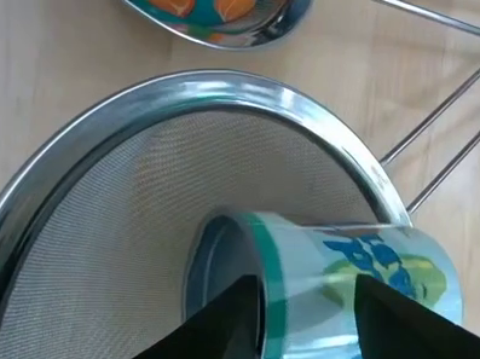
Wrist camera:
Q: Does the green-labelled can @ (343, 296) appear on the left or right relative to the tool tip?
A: Going by the photo, right.
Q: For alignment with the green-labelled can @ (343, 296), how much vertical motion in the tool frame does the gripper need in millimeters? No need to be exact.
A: Offset is 2 mm down.
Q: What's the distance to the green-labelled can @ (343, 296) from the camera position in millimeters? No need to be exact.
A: Looks like 110 mm.
